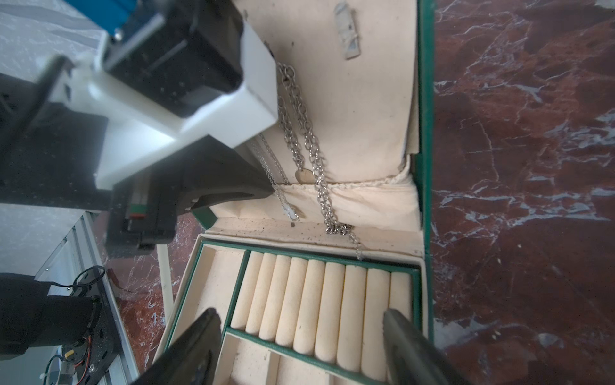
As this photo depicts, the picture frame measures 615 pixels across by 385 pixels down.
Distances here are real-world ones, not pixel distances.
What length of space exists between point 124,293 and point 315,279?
370 millimetres

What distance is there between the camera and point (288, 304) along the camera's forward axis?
0.176m

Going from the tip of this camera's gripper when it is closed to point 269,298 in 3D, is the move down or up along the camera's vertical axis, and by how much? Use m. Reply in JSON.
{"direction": "down", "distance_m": 0.032}

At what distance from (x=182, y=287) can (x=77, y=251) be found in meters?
0.467

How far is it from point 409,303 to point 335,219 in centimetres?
7.2

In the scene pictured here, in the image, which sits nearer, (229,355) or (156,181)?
(156,181)

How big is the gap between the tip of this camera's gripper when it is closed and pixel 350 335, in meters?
0.075

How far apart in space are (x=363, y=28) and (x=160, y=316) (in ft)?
1.254

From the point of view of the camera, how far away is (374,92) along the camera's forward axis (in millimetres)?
110

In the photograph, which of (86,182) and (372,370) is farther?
(372,370)

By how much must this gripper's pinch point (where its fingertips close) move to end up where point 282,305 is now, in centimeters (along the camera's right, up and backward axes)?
(-1.6, -3.5, -8.4)

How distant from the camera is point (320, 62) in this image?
0.113 meters

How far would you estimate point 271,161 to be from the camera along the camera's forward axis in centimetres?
17.7

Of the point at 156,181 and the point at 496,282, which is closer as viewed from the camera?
the point at 156,181

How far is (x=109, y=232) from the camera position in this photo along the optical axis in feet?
0.314

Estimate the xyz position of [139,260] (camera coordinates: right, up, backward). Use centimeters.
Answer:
(-28.1, -10.7, -37.7)

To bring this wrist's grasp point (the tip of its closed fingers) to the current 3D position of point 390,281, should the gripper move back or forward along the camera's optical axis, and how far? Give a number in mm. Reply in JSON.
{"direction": "forward", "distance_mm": 57}

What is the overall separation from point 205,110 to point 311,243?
0.458 ft

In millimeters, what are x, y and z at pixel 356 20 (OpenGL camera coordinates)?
(24, 71, -94)

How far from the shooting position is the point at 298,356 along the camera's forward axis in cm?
15.4

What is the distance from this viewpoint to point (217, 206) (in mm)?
243

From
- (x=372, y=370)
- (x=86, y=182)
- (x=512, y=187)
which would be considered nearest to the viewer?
(x=86, y=182)

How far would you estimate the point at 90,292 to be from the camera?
1.267 ft

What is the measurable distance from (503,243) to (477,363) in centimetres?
8.8

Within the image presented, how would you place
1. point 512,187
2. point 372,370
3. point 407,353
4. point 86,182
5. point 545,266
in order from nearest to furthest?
point 407,353, point 86,182, point 372,370, point 545,266, point 512,187

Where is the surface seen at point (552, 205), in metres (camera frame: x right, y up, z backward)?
(0.202, -0.008, -0.173)

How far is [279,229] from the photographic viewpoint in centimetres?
21.1
